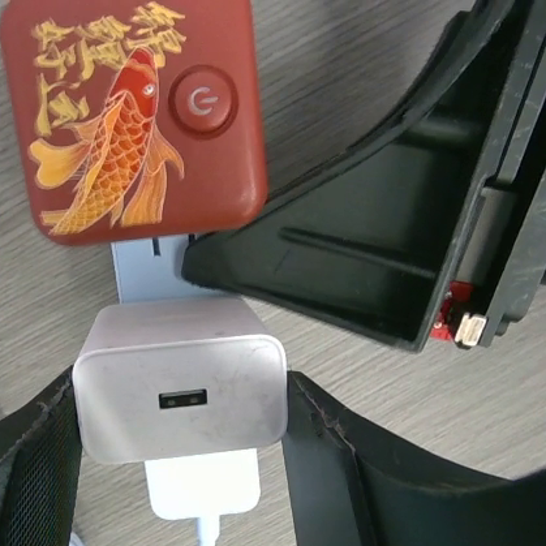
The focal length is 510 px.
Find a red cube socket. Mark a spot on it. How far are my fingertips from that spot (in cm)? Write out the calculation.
Where the fingertips would meet: at (188, 378), depth ≈ 14.9 cm
Red cube socket: at (137, 94), depth ≈ 10.9 cm
Forward = object depth − fingertip depth = 10.9 − 14.9 = -4.0 cm
Right of the fingertips ≈ -1.0 cm
Down from the fingertips ≈ -6.5 cm
Distance = √(forward² + right² + down²) = √((-4.0)² + (-1.0)² + (-6.5)²) = 7.7 cm
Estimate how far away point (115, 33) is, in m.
0.10
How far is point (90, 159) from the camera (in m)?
0.11
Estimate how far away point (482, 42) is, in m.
0.12
